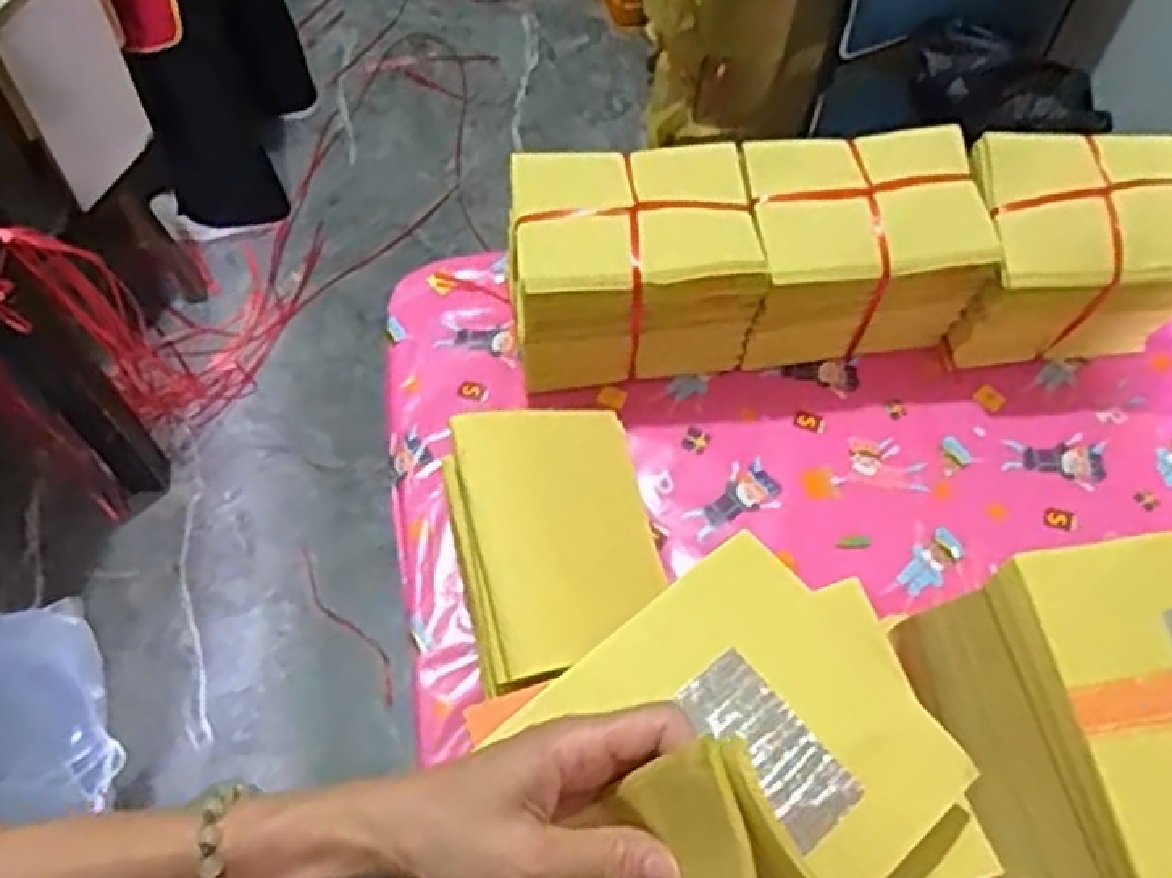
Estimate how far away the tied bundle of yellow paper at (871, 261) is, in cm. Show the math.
Endpoints: (760, 243), (999, 243)
True size: about 18.1 cm
Apparent size = 999 - 760 = 239 px
Focal length: about 990 px
Distance from the camera = focal length * true size / apparent size = 990 * 18.1 / 239 = 75.0 cm
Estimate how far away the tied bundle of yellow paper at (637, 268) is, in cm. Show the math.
Endpoints: (510, 268), (767, 268)
True size: about 19.0 cm
Apparent size = 767 - 510 = 257 px
Distance from the camera = focal length * true size / apparent size = 990 * 19.0 / 257 = 73.2 cm
